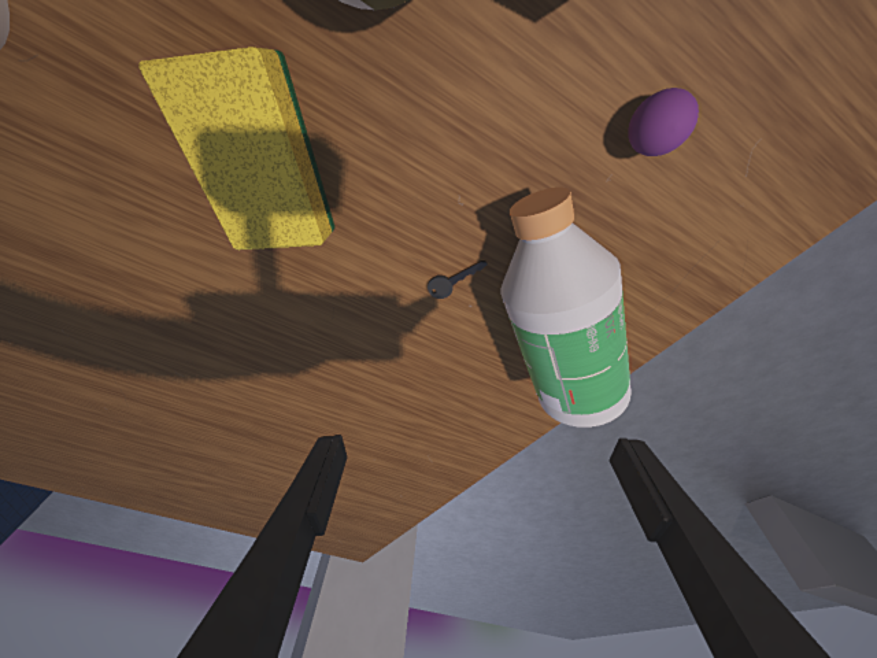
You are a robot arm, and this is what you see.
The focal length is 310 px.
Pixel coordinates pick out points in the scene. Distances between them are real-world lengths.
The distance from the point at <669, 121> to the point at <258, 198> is 20.7 cm.
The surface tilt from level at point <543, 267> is 39 deg.
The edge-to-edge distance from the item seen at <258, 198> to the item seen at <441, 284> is 7.3 cm.
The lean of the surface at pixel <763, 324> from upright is 90 deg.
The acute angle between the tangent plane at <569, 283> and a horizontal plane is 34 deg.
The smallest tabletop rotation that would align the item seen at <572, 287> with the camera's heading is 28 deg.
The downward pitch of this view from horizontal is 51 deg.
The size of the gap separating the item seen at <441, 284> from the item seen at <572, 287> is 1.7 cm.
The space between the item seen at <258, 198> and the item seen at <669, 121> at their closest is 16.8 cm.
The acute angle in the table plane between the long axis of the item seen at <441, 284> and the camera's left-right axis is 24 deg.
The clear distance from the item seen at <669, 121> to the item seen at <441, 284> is 9.8 cm.
